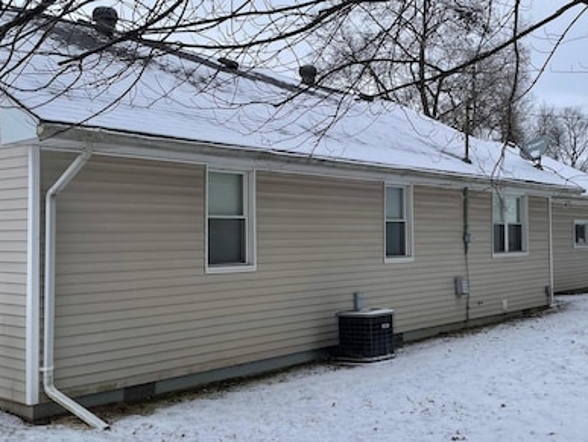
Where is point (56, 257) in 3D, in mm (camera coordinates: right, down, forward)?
(-2318, 358, 7010)

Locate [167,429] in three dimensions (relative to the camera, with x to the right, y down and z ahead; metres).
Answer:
(-1.17, 1.94, 6.63)

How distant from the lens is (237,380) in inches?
343

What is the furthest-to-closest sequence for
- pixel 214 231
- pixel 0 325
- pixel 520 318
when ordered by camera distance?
pixel 520 318 → pixel 214 231 → pixel 0 325

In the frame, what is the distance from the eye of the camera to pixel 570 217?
62.9 ft

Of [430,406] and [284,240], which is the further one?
[284,240]

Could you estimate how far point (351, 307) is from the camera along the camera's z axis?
10380 mm

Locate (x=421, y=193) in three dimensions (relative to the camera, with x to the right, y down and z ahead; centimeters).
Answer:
(218, -47, 1190)

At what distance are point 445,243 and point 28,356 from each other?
306 inches

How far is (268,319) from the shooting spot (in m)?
9.20

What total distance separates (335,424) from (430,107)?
24.1 m

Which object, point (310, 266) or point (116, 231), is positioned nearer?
point (116, 231)

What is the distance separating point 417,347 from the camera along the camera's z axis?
11.1m

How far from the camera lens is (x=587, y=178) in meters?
21.7

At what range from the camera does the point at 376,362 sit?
9804 millimetres

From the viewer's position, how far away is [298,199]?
9569 mm

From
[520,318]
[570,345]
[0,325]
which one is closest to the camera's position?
[0,325]

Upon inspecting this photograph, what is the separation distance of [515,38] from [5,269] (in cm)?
569

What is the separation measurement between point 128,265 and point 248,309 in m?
1.88

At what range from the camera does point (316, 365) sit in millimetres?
9732

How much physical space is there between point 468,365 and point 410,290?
7.73 feet

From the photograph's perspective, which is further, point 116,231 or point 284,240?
point 284,240

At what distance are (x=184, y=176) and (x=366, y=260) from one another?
12.0 ft
